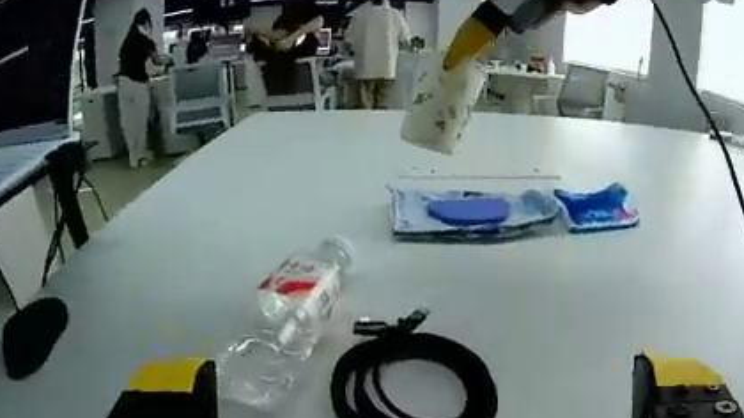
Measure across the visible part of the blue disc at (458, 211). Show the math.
Actual span ~ 10.4 cm
Opposite edges: (427, 211), (509, 211)
Span in pixels = 509 - 427 = 82 px
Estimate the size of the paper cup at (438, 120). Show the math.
Actual span ~ 7.1 cm
Opposite edges: (430, 149), (453, 69)
Span in pixels = sqrt((453 - 430)**2 + (149 - 69)**2) = 83 px
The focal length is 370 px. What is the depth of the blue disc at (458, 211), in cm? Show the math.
Depth = focal length * actual span / span in pixels = 370 * 10.4 / 82 = 46.9 cm
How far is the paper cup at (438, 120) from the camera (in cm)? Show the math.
Depth = focal length * actual span / span in pixels = 370 * 7.1 / 83 = 31.7 cm
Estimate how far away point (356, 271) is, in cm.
36.1
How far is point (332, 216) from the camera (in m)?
0.466
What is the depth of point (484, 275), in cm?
36.4
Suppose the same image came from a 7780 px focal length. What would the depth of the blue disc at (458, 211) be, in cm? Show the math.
Depth = focal length * actual span / span in pixels = 7780 * 10.4 / 82 = 986.7 cm
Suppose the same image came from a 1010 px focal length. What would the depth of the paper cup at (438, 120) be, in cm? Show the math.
Depth = focal length * actual span / span in pixels = 1010 * 7.1 / 83 = 86.4 cm
